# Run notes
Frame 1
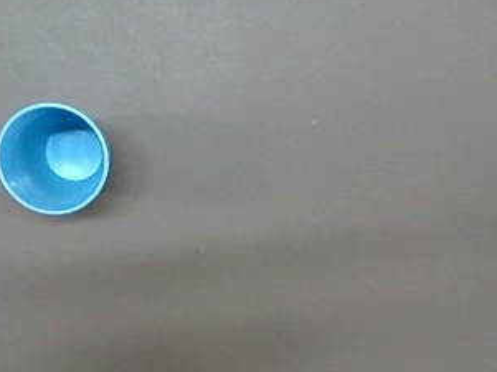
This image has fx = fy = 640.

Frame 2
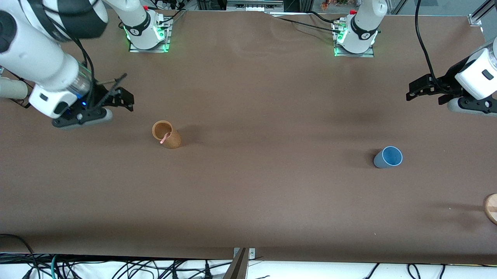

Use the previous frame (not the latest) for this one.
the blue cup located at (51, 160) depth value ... 0.542 m
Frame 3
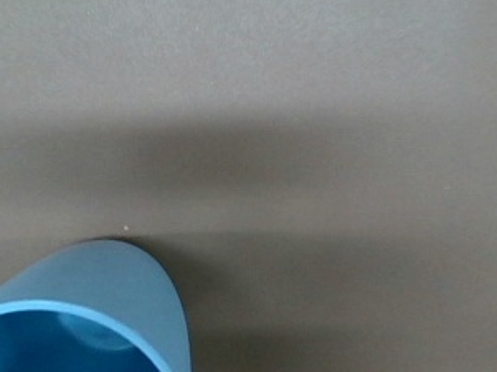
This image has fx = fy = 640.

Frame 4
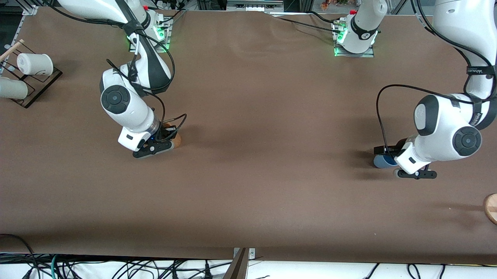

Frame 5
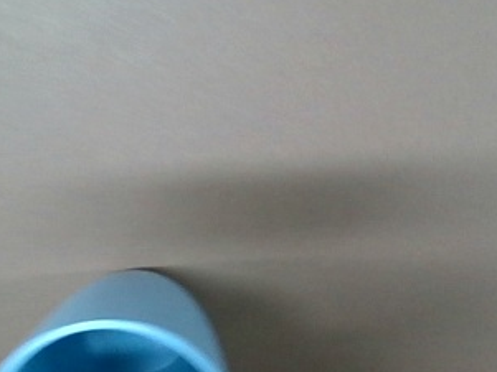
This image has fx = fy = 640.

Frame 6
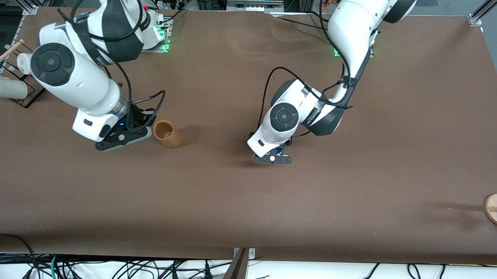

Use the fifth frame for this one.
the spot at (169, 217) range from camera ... 0.276 m
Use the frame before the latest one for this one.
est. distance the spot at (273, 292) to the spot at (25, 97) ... 0.134 m
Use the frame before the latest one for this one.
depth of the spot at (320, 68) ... 0.272 m
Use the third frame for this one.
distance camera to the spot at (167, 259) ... 0.270 m
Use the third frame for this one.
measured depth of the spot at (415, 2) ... 0.251 m
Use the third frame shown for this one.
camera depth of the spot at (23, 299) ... 0.168 m
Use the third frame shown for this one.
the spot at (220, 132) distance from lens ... 0.259 m
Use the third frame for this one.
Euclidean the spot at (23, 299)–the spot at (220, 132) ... 0.115 m
